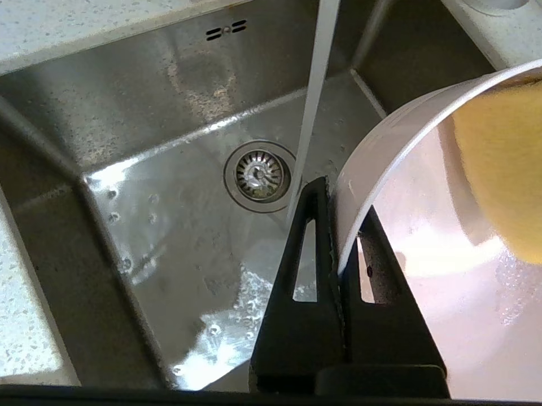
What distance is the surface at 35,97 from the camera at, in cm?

The surface at 35,97 sits about 37.0 centimetres away.

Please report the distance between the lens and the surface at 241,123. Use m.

Roughly 0.581 metres.

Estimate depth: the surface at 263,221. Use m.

Looks like 0.532 metres.

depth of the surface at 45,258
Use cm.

It's 31.4 centimetres away.

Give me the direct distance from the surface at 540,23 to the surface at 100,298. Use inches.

Close to 22.8 inches.

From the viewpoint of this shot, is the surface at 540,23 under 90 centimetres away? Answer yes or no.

yes

